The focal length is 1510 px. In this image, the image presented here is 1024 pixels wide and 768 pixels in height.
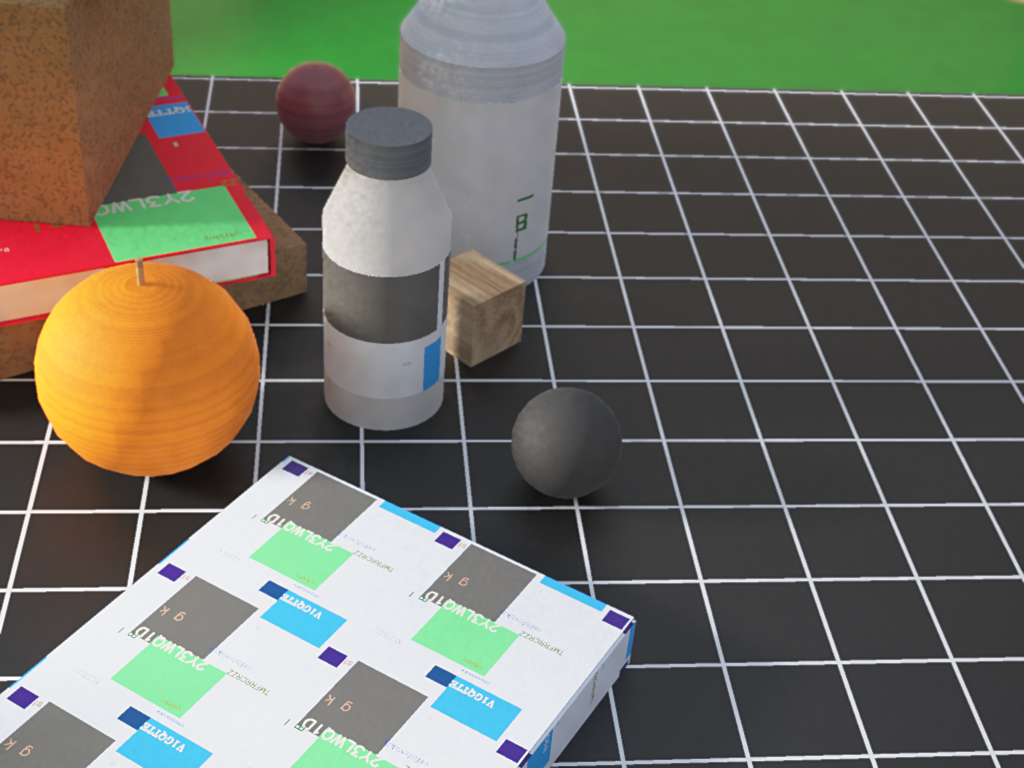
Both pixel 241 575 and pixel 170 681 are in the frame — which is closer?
pixel 170 681

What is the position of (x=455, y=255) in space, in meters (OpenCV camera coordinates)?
(-0.024, -0.054, 0.638)

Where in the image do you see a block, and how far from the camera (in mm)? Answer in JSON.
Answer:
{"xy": [482, 308], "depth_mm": 595}

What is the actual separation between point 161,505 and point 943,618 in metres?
0.27

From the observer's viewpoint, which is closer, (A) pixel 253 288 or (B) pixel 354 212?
(B) pixel 354 212

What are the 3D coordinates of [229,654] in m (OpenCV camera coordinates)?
(-0.084, 0.081, 0.450)

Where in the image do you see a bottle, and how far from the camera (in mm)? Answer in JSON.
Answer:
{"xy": [386, 275], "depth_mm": 531}

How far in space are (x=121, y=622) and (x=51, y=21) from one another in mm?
223

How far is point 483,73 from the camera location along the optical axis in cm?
58.8

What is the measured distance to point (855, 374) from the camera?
0.62 meters

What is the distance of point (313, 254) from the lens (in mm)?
669

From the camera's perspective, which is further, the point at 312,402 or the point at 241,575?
the point at 312,402

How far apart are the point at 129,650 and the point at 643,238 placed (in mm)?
339

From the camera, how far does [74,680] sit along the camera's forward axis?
0.44 m

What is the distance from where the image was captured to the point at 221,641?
0.45 meters

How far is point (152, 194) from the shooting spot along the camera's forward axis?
615 millimetres

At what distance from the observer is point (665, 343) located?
631mm

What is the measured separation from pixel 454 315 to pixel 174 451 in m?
0.14

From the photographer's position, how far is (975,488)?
22.36 inches
